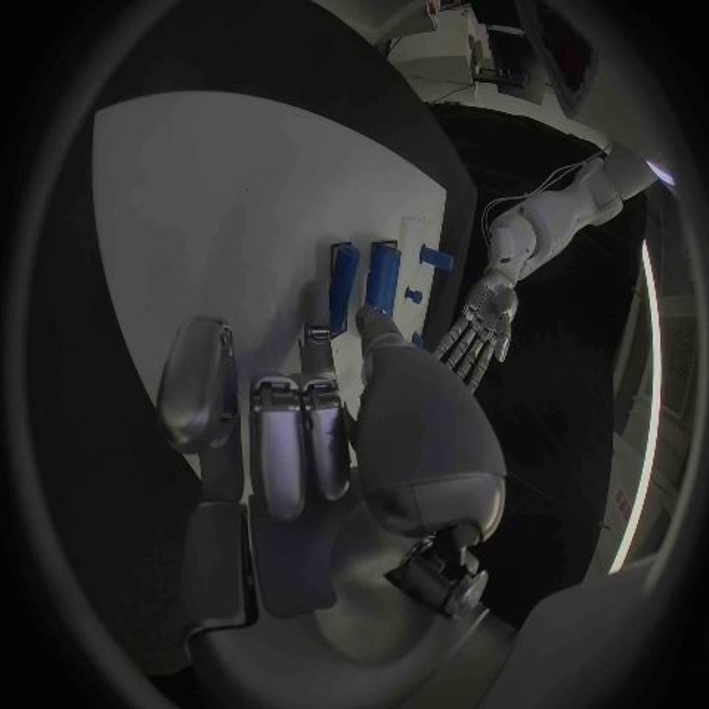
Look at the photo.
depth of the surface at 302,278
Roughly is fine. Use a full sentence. In camera coordinates, the surface at 302,278 has a depth of 12 cm.
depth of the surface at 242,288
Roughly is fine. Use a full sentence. In camera coordinates, the surface at 242,288 has a depth of 10 cm.
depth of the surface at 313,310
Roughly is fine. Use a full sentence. In camera coordinates, the surface at 313,310 has a depth of 14 cm.
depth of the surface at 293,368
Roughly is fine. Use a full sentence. In camera coordinates, the surface at 293,368 has a depth of 15 cm.
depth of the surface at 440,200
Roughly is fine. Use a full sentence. In camera coordinates, the surface at 440,200 has a depth of 26 cm.
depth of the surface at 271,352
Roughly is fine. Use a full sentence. In camera coordinates, the surface at 271,352 has a depth of 12 cm.
